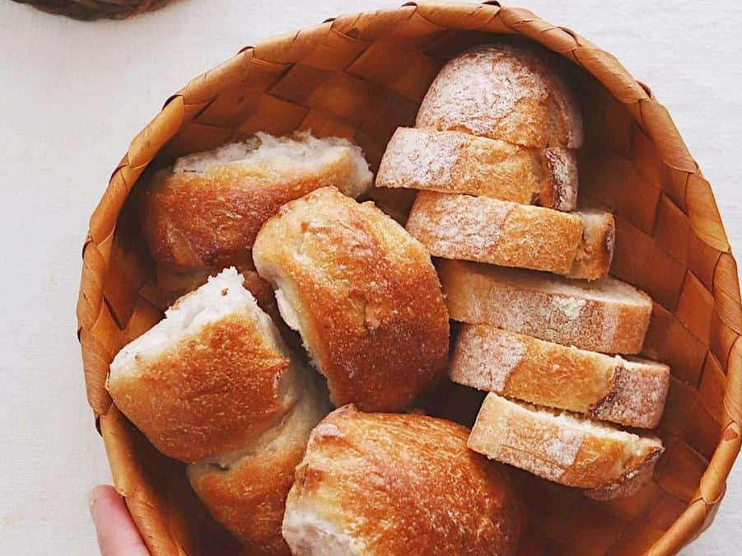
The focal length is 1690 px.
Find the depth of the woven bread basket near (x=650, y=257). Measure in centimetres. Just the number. 58.8
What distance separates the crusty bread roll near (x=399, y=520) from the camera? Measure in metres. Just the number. 0.521
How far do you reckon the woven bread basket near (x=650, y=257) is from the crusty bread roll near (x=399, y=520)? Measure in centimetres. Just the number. 13.7
